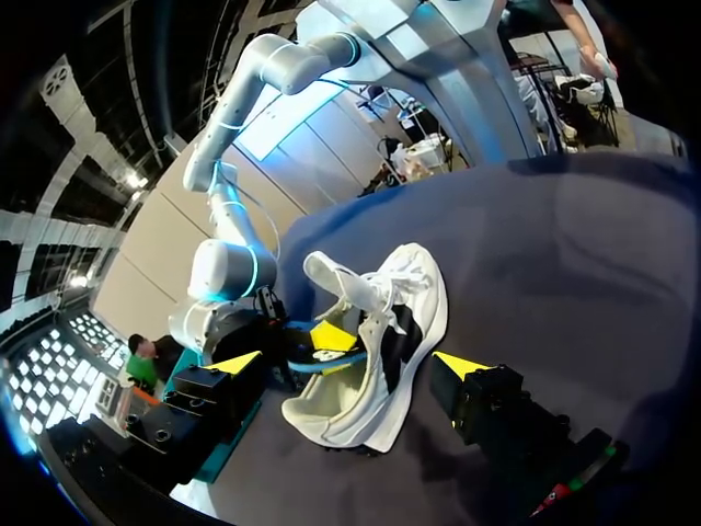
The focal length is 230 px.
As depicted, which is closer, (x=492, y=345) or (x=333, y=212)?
(x=492, y=345)

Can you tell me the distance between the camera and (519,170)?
12.70 inches

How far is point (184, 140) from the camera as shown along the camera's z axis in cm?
427.6

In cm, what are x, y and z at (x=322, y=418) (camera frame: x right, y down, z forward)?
(-2.4, 13.6, 17.9)

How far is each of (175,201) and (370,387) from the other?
2.378 metres

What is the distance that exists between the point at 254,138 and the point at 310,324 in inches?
81.00

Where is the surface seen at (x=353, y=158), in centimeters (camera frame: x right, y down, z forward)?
(5.8, -133.6, 258.3)

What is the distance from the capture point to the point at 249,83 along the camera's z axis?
14.18 inches

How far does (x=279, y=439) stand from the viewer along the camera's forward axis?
0.993ft

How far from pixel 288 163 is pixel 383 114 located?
4.824 feet

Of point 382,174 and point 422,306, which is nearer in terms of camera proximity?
point 422,306

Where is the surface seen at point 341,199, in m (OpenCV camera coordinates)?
(-0.083, -0.785, 2.568)

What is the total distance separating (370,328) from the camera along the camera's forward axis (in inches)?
7.71

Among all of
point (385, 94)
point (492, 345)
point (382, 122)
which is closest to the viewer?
point (492, 345)

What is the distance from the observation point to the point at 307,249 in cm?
76.4

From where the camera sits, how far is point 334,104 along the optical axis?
2.297 metres

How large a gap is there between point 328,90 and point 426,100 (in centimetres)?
144.9

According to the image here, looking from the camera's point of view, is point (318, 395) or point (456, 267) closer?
point (318, 395)

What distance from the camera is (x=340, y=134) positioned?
7.943ft

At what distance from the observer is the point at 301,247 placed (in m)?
0.821

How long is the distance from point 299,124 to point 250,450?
2.120 meters

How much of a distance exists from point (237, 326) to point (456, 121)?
0.842 m

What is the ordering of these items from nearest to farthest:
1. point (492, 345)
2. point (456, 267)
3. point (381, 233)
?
point (492, 345), point (456, 267), point (381, 233)
